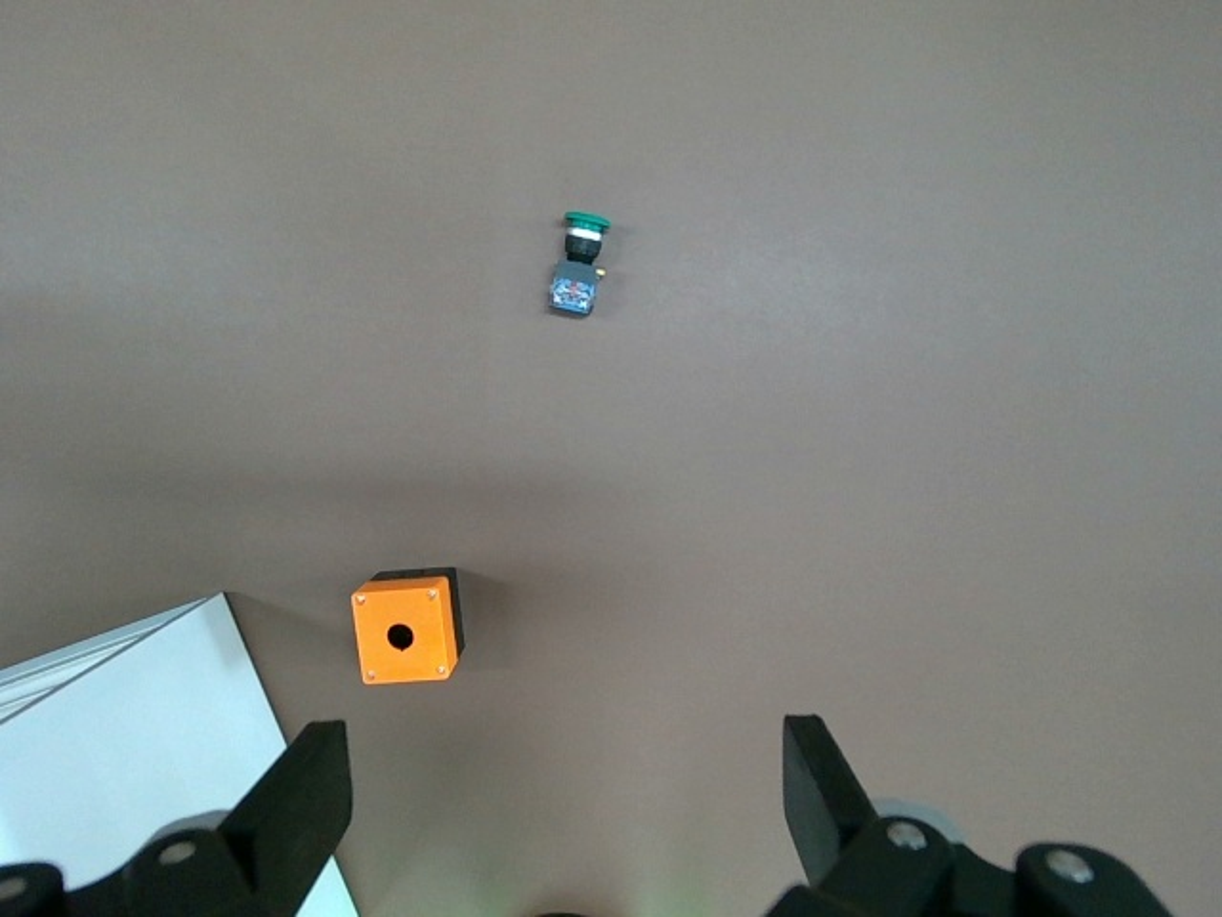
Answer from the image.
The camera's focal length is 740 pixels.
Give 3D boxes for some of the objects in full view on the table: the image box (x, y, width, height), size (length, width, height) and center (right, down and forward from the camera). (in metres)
orange black box: [351, 567, 113, 117], [0.084, 0.081, 0.063], [-0.166, 0.136, 0.630] m

